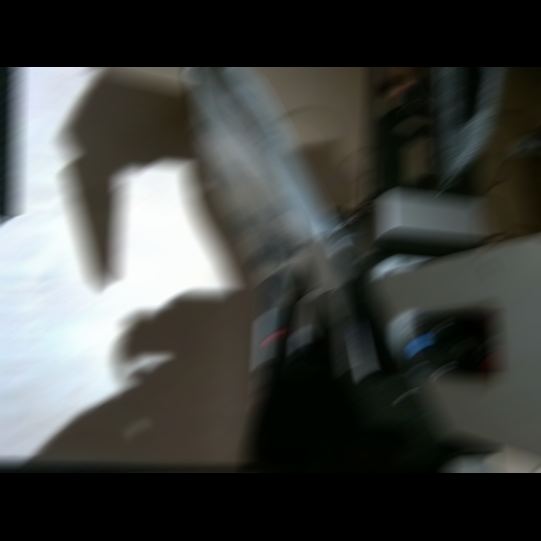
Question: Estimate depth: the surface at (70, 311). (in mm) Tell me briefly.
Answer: 217 millimeters or so.

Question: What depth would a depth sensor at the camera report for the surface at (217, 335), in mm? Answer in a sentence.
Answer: It's 234 millimeters away.

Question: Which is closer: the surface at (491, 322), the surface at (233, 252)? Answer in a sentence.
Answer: It looks like the surface at (233, 252) is nearer.

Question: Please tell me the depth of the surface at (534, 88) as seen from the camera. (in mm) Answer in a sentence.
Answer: The depth is 1337 millimeters.

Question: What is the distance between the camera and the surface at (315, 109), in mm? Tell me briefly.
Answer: Roughly 1132 millimeters from the viewpoint.

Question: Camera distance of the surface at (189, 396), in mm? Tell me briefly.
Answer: About 224 millimeters.

